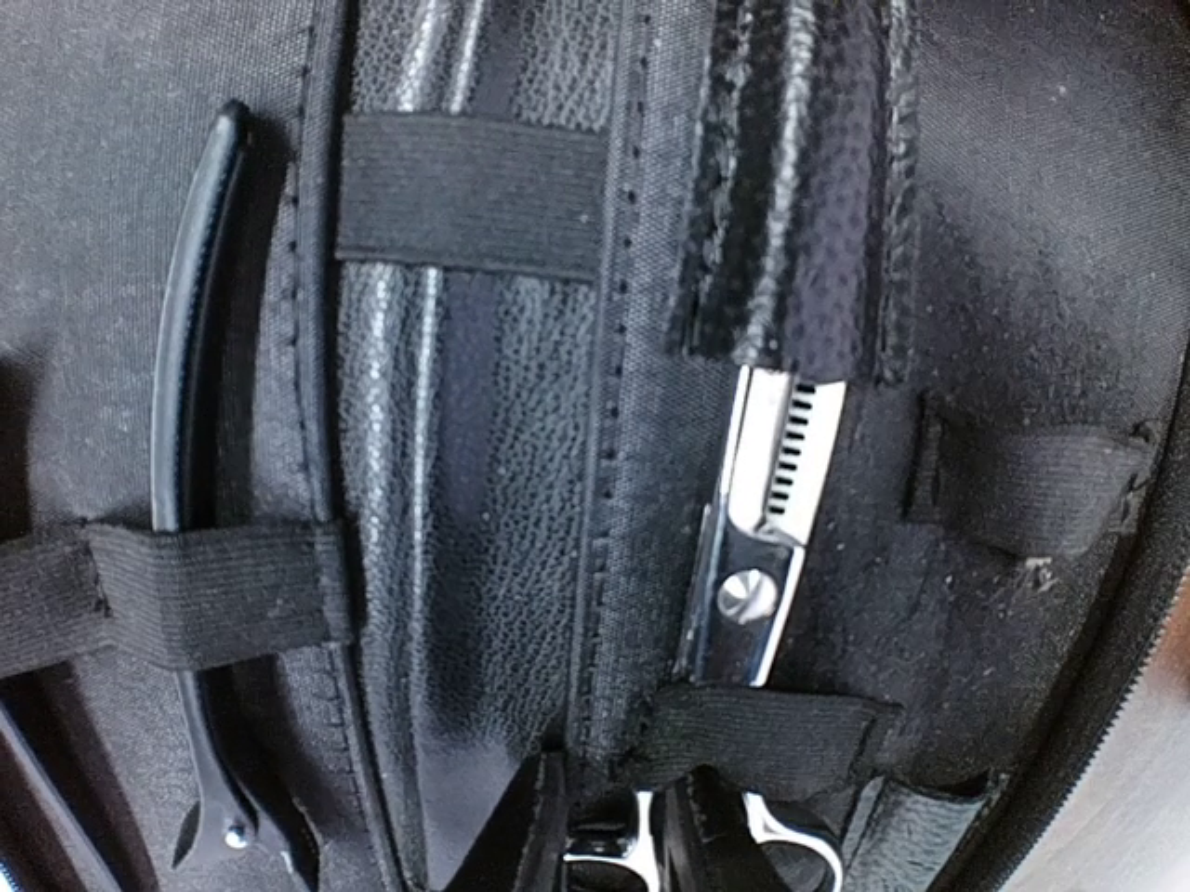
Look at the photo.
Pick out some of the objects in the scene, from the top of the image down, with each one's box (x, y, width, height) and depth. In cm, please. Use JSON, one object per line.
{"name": "black zippered tool case", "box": [0, 0, 1190, 892], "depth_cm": 7.4}
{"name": "silver thinning scissors", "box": [565, 368, 281, 524], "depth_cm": 7.5}

